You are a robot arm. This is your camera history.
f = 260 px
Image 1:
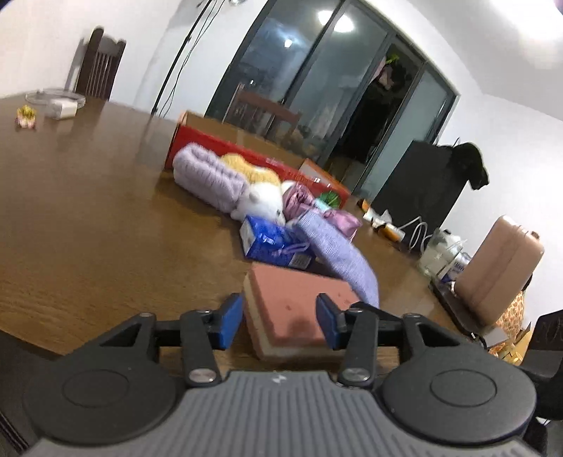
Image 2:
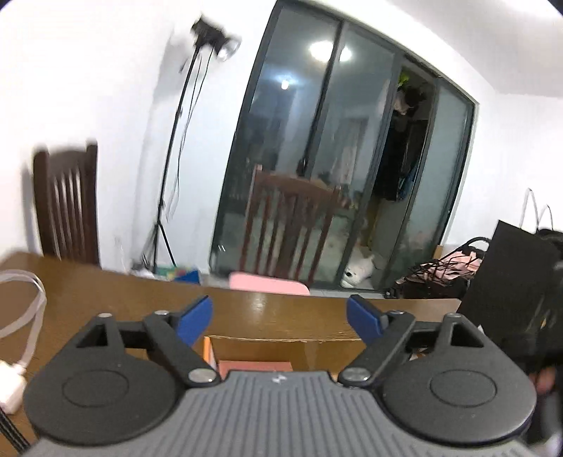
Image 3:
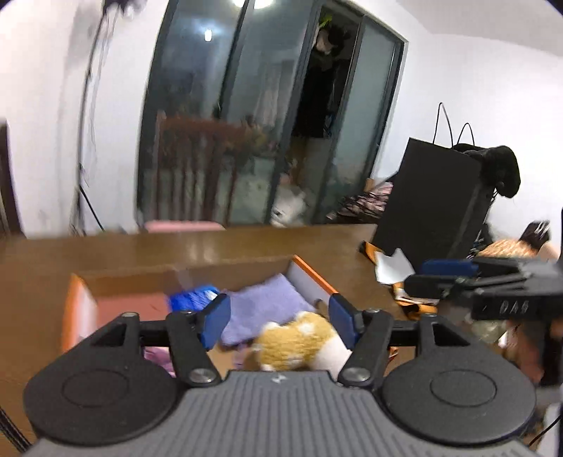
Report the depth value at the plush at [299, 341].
about 28 centimeters
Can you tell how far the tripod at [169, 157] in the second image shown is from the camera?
about 141 centimeters
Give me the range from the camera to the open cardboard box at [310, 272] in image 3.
about 39 centimeters
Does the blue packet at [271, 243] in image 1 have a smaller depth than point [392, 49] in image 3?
yes
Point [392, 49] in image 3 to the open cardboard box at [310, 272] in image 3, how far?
about 289 centimeters
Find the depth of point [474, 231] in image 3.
about 51 centimeters
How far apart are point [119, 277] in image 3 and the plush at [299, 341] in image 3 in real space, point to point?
about 23 centimeters
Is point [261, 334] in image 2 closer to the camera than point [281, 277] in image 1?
no
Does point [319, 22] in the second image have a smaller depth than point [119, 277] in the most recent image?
no
